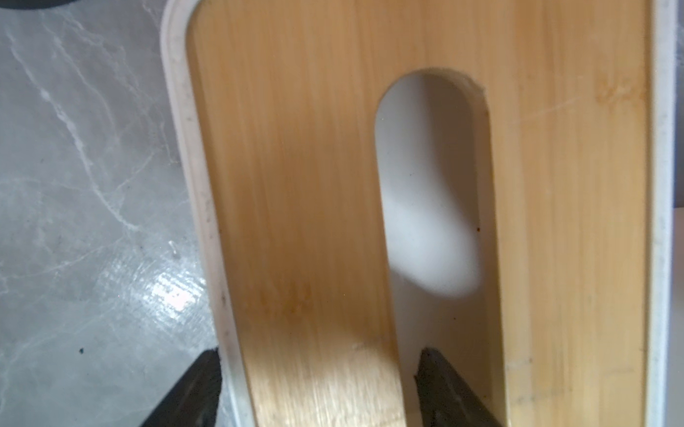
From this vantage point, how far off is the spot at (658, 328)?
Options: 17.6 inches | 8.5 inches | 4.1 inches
4.1 inches
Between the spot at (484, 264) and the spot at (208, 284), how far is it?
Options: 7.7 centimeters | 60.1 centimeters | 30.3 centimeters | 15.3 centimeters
7.7 centimeters
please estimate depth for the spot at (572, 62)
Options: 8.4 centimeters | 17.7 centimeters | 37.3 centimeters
8.4 centimeters
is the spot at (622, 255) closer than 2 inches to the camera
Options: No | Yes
No
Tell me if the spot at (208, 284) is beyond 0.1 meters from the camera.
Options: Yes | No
No
